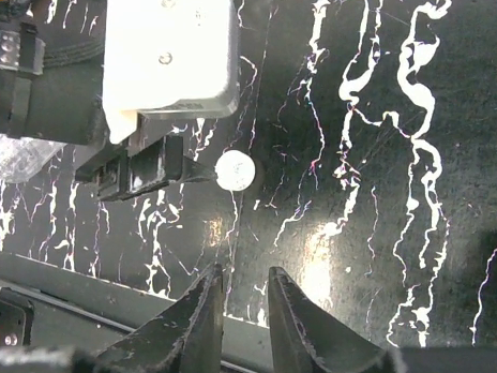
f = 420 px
**Question:** Which way, right or left in the camera view, would the small white cap at [235, 168] need to slide to close the horizontal gap with the bottle at [13, 161]?
**Answer:** left

**Question:** If the bottle at [13, 161] were pushed directly away from the small white cap at [235, 168], would it move to the left or right in the image?
**Answer:** left

